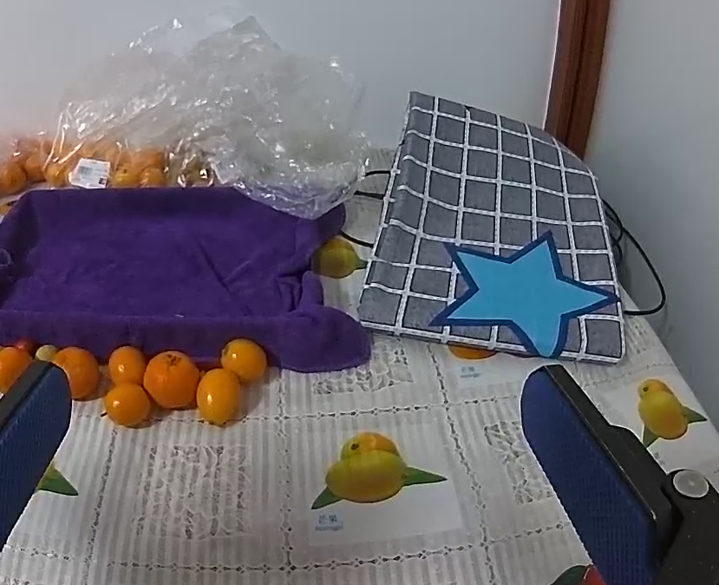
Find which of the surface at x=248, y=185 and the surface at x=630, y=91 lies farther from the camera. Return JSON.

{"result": "surface at x=630, y=91"}

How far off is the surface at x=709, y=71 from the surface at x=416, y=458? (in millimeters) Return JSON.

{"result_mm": 549}

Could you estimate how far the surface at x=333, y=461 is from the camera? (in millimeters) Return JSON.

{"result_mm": 358}

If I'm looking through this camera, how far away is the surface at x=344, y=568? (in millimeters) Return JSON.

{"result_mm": 297}

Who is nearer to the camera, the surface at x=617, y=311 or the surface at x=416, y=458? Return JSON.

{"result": "surface at x=416, y=458"}

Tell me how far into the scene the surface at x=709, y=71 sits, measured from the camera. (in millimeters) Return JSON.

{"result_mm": 504}

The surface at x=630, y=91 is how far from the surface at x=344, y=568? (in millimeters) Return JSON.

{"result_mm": 726}

